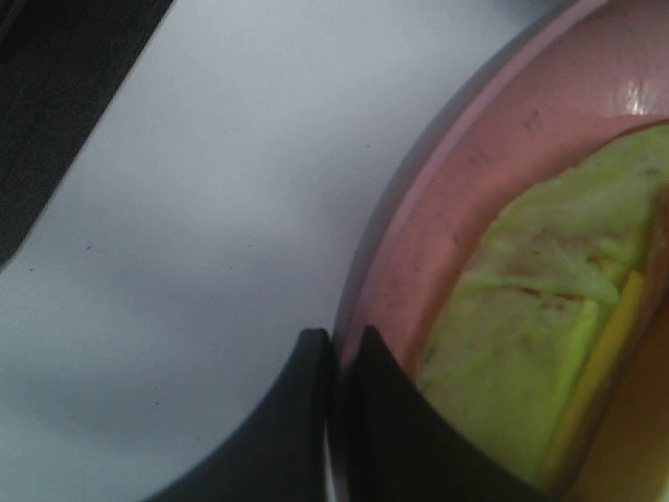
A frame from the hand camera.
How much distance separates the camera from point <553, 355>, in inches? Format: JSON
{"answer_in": 5.2}
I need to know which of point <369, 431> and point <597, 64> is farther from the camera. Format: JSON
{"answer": "point <597, 64>"}
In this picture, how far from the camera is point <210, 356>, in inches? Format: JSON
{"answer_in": 9.0}
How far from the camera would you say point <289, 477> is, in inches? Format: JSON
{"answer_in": 2.5}
